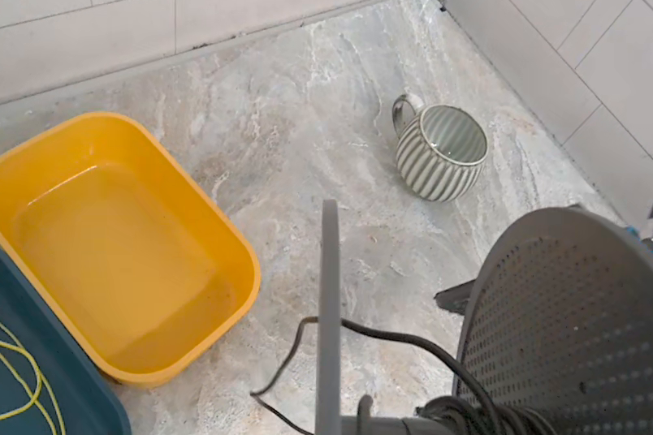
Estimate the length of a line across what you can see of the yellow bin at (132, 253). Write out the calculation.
True size ≈ 24.3 cm
Edge pixels: (35, 137), (208, 346)
Size in pixels = √((208 - 35)² + (346 - 137)²) = 271 px
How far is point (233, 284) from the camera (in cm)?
54.0
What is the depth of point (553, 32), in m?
0.786
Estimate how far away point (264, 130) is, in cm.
65.3
